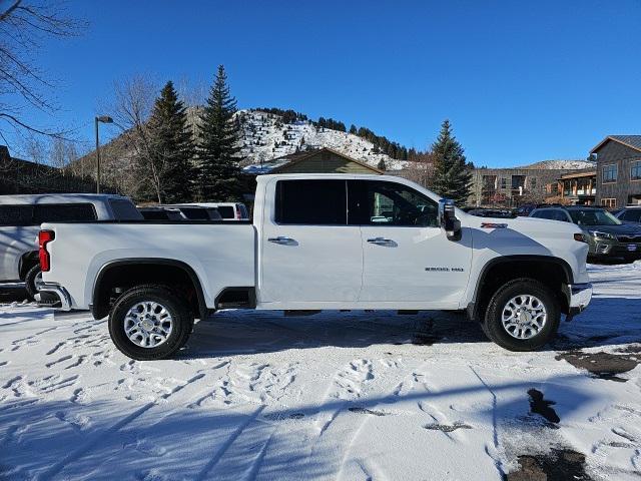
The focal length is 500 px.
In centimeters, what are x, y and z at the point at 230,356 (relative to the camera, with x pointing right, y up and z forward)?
(-98, -127, 550)

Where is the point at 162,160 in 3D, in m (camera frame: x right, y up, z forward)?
(-11.05, 5.58, 35.06)

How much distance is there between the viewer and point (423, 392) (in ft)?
14.5

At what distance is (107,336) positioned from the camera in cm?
628

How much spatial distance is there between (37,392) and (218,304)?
1.82m

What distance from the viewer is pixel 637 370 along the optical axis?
4984mm

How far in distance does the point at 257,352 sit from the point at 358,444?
239 cm

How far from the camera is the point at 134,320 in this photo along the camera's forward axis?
208 inches

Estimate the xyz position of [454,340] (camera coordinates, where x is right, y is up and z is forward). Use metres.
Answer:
(1.66, -1.23, 6.20)

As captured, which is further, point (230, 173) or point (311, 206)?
point (230, 173)

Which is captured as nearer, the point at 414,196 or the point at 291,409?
the point at 291,409

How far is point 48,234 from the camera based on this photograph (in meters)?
5.21

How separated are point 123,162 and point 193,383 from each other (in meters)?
35.7

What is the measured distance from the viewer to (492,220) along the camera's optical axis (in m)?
5.58

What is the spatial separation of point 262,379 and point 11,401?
2.13 metres

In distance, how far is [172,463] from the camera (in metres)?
3.22

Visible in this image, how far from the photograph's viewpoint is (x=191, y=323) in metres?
5.40

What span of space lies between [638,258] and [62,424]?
15.7 metres

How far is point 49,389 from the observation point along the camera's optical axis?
4.51m

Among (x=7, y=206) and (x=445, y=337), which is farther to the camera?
(x=7, y=206)

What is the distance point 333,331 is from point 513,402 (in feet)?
9.14

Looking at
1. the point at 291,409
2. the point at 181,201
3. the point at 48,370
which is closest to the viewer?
the point at 291,409

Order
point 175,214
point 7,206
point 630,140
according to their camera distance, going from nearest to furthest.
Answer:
point 7,206 → point 175,214 → point 630,140
